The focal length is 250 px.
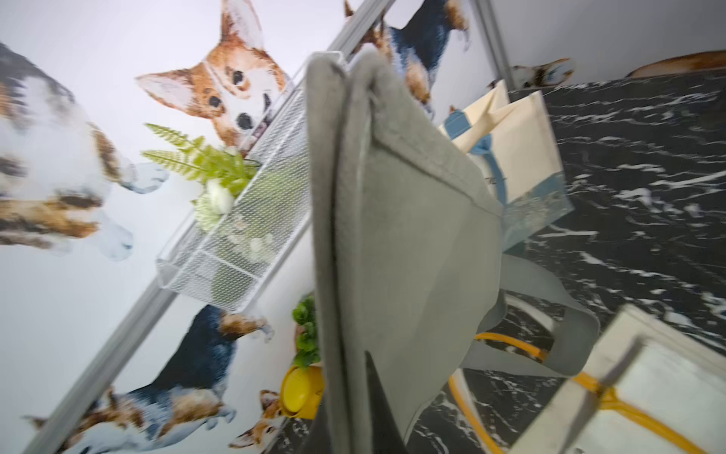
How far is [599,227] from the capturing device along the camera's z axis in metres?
0.429

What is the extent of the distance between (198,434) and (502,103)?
82.2 cm

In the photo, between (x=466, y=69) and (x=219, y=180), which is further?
(x=466, y=69)

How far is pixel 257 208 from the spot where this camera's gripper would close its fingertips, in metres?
0.300

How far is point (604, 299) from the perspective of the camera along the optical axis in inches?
14.95

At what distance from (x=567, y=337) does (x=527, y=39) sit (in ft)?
2.131

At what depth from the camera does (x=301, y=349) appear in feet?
1.614

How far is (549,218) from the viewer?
470 mm

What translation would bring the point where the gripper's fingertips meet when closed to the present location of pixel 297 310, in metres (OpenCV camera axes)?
(-0.120, 0.121, 0.428)

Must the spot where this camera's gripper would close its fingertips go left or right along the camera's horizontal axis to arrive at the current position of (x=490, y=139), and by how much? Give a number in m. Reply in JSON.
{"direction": "right", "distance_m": 0.189}

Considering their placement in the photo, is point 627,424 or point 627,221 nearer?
point 627,424

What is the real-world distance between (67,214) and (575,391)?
727 millimetres

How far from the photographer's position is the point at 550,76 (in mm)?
665

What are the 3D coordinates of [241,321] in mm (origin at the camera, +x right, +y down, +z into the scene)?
(-233, 191, 519)

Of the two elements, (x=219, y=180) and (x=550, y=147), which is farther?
(x=550, y=147)

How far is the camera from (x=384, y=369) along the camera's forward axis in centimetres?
13.2

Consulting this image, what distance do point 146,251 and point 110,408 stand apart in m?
0.270

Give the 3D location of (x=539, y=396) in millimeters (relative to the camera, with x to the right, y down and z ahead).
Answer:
(270, 239, 371)

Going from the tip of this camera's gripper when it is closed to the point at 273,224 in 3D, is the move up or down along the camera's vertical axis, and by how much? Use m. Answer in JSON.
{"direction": "up", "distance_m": 0.047}

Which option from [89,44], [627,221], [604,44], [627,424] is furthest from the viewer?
[604,44]

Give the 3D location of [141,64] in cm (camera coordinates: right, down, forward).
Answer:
(-29.9, -20.6, 35.5)

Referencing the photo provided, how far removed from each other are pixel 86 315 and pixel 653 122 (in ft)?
3.272

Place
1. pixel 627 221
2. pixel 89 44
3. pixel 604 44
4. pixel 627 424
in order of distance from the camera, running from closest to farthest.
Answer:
pixel 627 424 < pixel 89 44 < pixel 627 221 < pixel 604 44

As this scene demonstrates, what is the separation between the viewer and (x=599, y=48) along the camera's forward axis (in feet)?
1.836

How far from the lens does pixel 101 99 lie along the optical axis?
343mm

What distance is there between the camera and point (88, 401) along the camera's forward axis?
399 millimetres

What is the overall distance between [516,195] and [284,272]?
46.2 centimetres
